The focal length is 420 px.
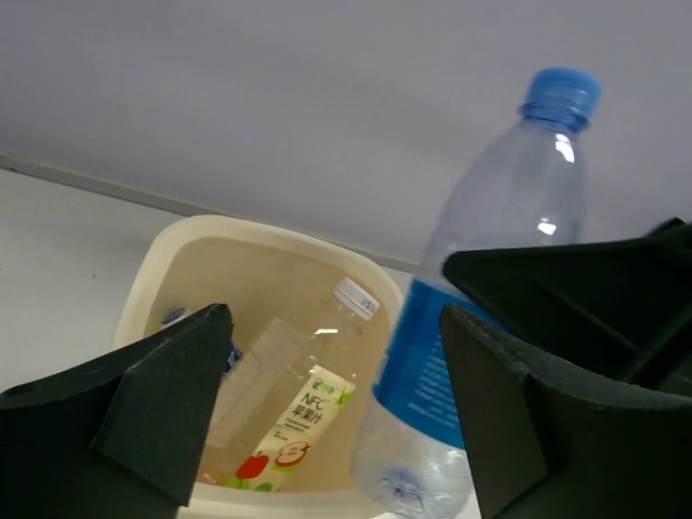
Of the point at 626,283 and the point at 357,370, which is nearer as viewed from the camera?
the point at 626,283

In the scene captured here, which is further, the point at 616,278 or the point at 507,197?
the point at 507,197

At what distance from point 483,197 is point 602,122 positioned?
528 millimetres

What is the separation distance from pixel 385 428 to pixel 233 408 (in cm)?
16.3

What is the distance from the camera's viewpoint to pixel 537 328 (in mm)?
171

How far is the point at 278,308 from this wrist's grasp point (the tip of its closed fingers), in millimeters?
260

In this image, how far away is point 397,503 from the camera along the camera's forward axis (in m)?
0.207

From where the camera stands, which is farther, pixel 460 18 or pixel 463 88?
pixel 463 88

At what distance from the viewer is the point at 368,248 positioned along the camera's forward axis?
0.780 metres

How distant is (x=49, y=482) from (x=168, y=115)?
0.573 metres

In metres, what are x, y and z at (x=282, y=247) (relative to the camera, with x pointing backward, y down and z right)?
(-0.345, -0.015, -0.054)

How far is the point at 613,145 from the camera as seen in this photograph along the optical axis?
2.056 feet

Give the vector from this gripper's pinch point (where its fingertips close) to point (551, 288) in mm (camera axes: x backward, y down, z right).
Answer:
(-21, -7, 88)

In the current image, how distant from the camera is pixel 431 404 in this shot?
0.632ft

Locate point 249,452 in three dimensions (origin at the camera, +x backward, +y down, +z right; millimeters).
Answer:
(-316, 140, -75)

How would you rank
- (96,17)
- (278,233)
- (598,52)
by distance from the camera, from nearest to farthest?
(278,233) < (96,17) < (598,52)

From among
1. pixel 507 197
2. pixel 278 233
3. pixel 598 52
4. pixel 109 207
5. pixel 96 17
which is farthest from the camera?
pixel 109 207

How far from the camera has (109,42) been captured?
0.478 m

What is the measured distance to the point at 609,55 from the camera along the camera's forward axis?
1.712 feet

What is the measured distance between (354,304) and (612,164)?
1.765 feet

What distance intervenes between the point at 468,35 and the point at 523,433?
1.708 feet

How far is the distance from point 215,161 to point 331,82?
0.207 meters

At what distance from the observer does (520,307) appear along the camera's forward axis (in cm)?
17.3

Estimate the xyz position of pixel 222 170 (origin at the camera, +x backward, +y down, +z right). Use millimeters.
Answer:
(-626, -141, -188)

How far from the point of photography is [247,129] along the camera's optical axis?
1.887ft

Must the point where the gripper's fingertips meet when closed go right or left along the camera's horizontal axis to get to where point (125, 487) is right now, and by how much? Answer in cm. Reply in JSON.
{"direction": "left", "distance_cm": 3.9}

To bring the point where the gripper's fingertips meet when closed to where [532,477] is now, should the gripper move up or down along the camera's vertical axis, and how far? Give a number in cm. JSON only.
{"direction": "down", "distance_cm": 2.4}
